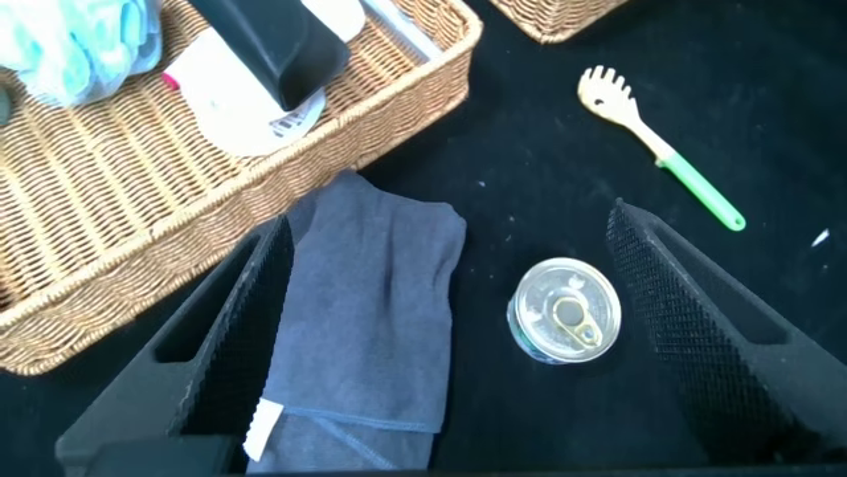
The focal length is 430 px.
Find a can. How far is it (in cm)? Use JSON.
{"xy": [563, 313], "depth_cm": 26.8}
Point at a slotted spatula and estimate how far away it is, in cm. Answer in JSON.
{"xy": [604, 92], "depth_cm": 36.4}
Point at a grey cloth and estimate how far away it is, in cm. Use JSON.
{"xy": [360, 363], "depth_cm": 26.9}
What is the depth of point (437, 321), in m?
0.29
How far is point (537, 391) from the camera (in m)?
0.28
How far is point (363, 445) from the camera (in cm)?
26.1
